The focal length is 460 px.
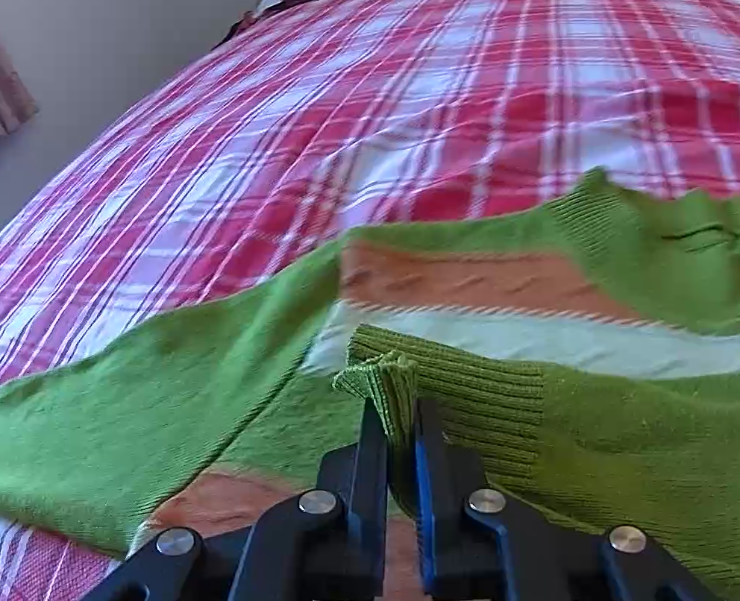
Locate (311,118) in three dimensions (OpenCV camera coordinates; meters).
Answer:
(-0.058, -0.175, 0.418)

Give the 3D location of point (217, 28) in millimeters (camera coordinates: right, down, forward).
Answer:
(-689, -1191, 1688)

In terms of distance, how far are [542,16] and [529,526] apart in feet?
2.103

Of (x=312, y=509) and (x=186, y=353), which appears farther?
(x=186, y=353)

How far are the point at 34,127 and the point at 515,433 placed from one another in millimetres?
1712

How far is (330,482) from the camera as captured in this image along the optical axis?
83 millimetres

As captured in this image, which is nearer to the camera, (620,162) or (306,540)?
(306,540)

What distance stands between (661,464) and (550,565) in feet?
0.292

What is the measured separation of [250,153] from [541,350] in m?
0.330

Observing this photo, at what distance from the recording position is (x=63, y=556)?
0.548ft

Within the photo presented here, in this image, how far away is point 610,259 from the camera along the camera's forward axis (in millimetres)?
187

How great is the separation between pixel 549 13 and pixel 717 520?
634 millimetres

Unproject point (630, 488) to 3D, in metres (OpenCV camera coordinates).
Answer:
(0.078, 0.057, 0.114)

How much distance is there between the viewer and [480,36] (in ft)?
1.622

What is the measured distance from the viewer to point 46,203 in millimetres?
579

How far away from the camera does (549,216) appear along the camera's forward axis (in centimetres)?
21.6

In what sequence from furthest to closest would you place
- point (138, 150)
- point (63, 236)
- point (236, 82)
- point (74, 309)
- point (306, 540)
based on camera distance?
point (236, 82)
point (138, 150)
point (63, 236)
point (74, 309)
point (306, 540)

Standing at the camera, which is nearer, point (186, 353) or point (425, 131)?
point (186, 353)

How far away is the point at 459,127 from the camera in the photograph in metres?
0.321

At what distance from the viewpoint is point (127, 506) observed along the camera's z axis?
17.1cm

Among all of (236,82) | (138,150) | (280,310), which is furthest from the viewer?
(236,82)

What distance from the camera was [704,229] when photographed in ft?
0.591
